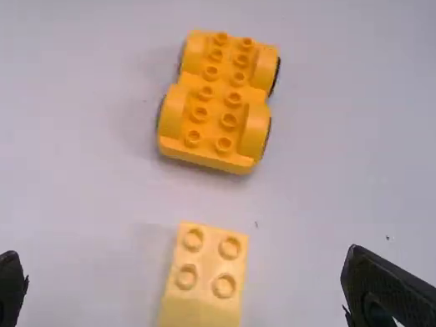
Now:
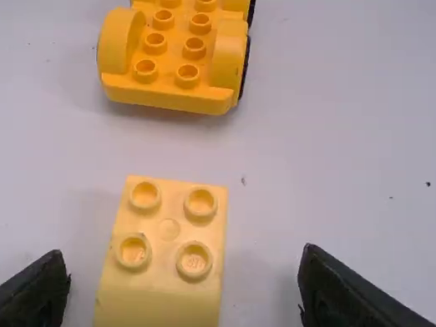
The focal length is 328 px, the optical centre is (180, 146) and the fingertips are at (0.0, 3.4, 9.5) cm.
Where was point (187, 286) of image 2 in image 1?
[220, 301]
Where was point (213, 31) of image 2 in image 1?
[243, 107]
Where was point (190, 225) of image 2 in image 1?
[223, 261]
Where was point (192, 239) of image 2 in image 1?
[224, 270]
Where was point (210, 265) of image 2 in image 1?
[235, 289]
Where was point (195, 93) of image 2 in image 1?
[229, 159]
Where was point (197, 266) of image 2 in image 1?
[226, 288]
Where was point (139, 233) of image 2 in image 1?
[191, 264]
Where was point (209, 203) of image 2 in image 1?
[236, 246]
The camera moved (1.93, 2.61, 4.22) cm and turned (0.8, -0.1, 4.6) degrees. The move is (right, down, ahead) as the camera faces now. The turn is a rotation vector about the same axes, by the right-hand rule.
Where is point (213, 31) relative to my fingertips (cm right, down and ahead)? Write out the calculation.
Match in image 1: (243, 107)
Lens distortion: small
With the camera's turn undone = (243, 107) rotated by (-0.8, 0.1, -4.6) degrees = (240, 107)
Shift in y = 107 - 31 = 76 px
Pixels from centre = 107 - 146 = -39 px
Depth = (focal length * move down - pixels from centre * move ahead) / shift = (328 * 2.61 - (-39) * 4.22) / 76 = (856.08 - (-164.58)) / 76 = 1020.66 / 76 = 13.4 cm
Right of the camera = (x - centre x) * depth / focal length = (213 - 180) * 13.4 / 328 = 1.3 cm
Down from the camera = (y - centre y) * depth / focal length = (31 - 146) * 13.4 / 328 = -4.7 cm
From the fingertips = (right, down, depth) - fingertips = (1.3, -4.7, 13.4) - (0.0, 3.4, 9.5) = (1.3, -8.1, 3.9) cm
Between the fingers? no
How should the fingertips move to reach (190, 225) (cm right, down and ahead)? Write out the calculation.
Match in image 1: (223, 261)
Lens distortion: small
With the camera's turn undone = (223, 261) rotated by (-0.8, 0.1, -4.6) degrees = (233, 262)
Shift in x = 233 - 190 = 43 px
Pixels from centre = 233 - 180 = 53 px
Depth = (focal length * move right - pixels from centre * move ahead) / shift = (328 * 1.93 - 53 * 4.22) / 43 = (633.04 - 223.66) / 43 = 409.38 / 43 = 9.5 cm
Right of the camera = (x - centre x) * depth / focal length = (190 - 180) * 9.5 / 328 = 0.3 cm
Down from the camera = (y - centre y) * depth / focal length = (225 - 146) * 9.5 / 328 = 2.3 cm
From the fingertips = (right, down, depth) - fingertips = (0.3, 2.3, 9.5) - (0.0, 3.4, 9.5) = (0.3, -1.1, 0.0) cm
Between the fingers? maybe
